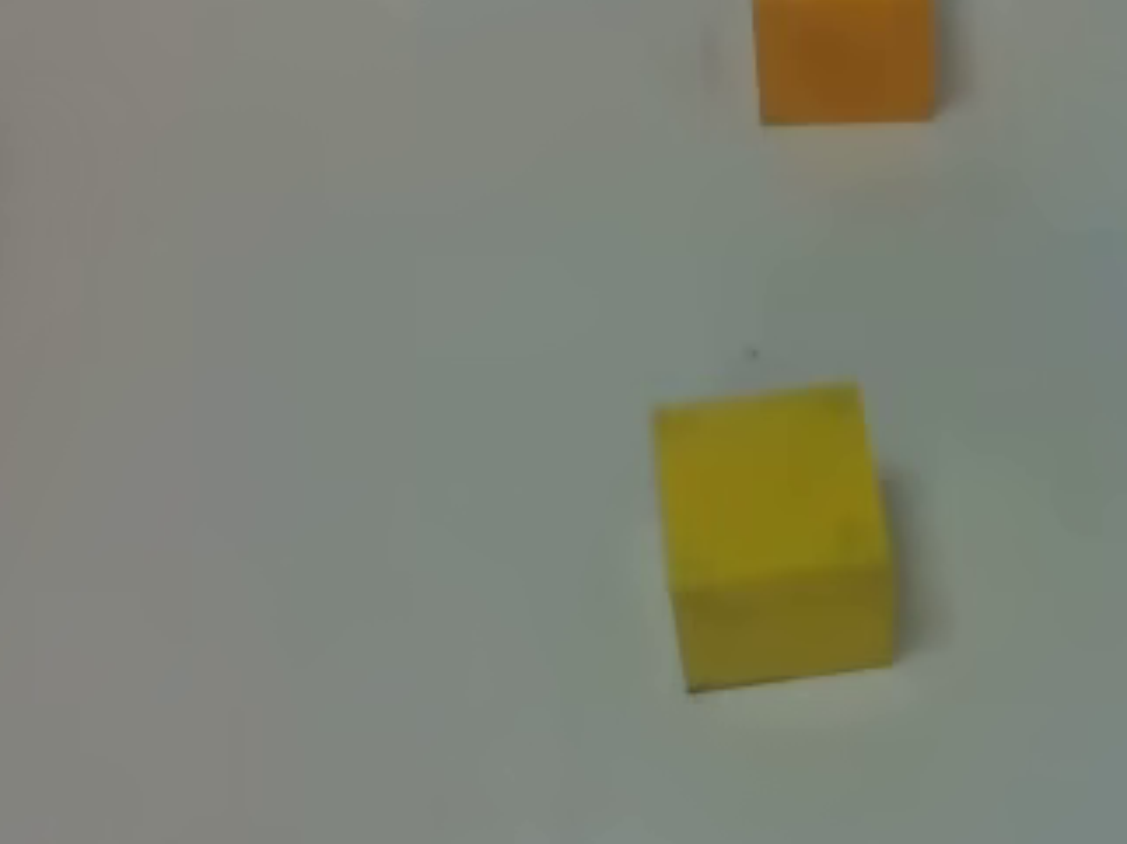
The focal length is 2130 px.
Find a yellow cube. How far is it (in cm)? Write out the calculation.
Location: (775, 520)
Edge pixels: (756, 398), (795, 672)
Apparent size = √((795 - 756)² + (672 - 398)²) = 277 px
True size ≈ 5.3 cm
Depth = focal length · true size / apparent size = 2130 · 5.3 / 277 = 40.8 cm
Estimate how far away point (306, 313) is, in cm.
46.6
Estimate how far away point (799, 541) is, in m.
0.381
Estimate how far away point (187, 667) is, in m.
0.410
